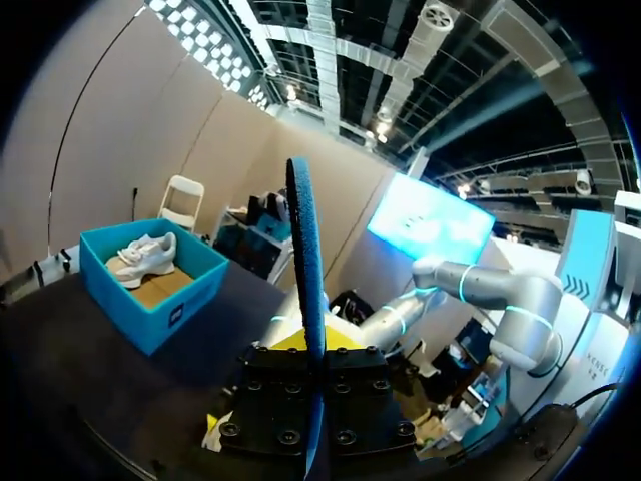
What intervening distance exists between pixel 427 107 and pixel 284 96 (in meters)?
4.38

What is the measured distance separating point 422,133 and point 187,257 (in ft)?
20.67

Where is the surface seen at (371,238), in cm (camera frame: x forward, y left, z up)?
(219.2, -55.2, 6.8)

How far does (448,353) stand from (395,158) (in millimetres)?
6032

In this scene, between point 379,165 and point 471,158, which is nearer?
point 379,165

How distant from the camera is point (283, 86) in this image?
5.20 metres

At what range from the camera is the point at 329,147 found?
7.329ft

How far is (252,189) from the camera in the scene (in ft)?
8.00

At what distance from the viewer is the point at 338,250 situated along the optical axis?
2.30 metres

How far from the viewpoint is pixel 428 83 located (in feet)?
10.17

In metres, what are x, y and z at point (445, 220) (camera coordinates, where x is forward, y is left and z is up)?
(1.489, -1.021, 0.198)

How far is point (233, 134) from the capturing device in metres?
2.07

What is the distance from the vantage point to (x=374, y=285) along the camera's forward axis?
7.154ft

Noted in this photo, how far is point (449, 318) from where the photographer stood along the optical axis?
2007mm

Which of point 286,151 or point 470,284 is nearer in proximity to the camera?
point 470,284

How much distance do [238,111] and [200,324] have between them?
7.704ft

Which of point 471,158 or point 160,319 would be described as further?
point 471,158
